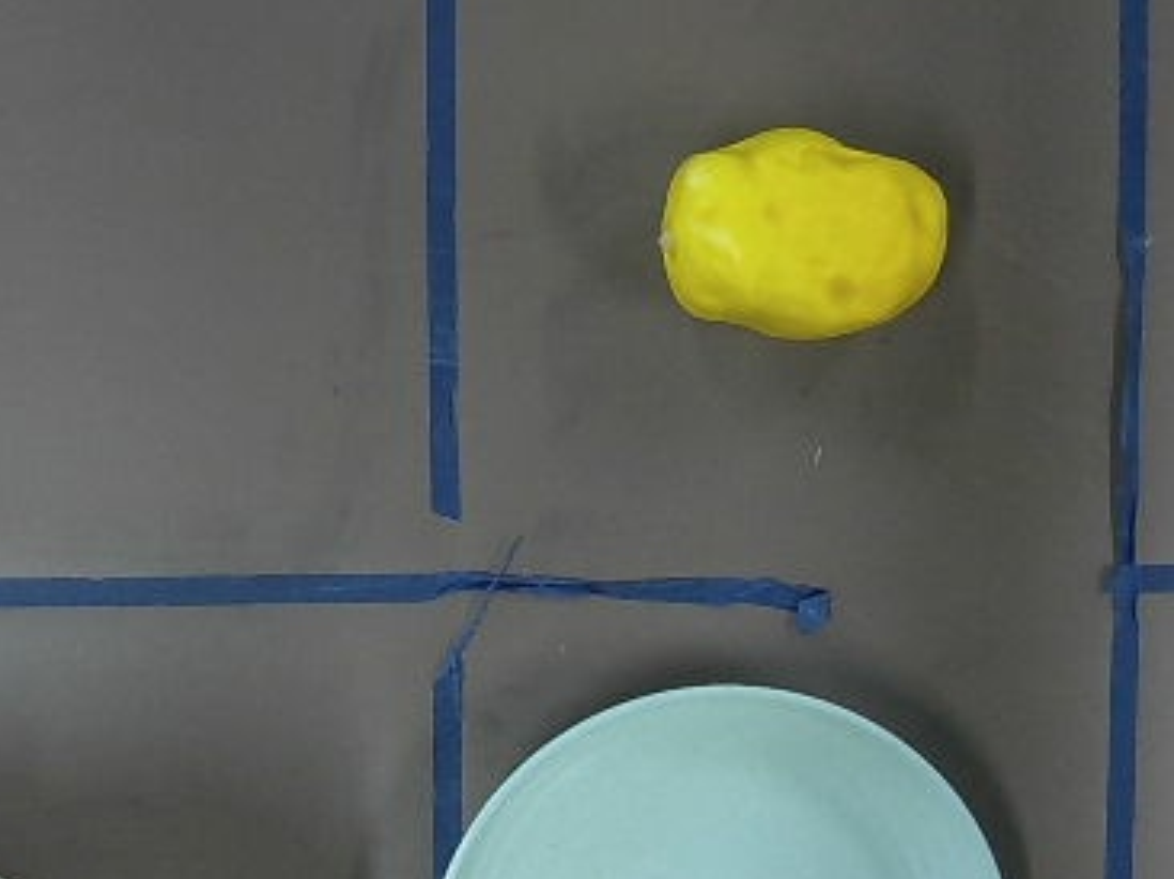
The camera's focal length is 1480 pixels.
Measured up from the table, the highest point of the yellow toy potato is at 51 millimeters.
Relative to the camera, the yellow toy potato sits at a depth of 456 millimeters.
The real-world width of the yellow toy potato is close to 89 millimeters.
